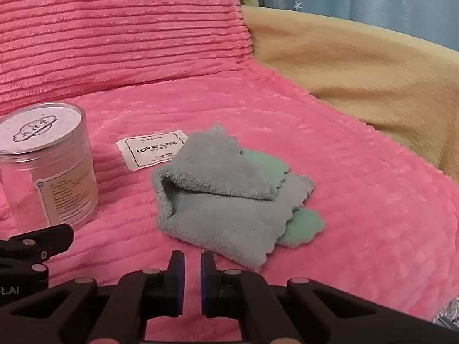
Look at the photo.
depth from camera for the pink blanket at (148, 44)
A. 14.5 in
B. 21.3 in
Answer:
B
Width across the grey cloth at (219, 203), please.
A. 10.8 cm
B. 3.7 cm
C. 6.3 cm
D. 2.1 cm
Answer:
A
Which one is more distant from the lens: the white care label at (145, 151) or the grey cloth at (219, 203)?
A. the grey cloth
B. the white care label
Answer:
B
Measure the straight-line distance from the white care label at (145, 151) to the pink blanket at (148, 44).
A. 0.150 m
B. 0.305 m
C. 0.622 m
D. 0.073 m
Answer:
B
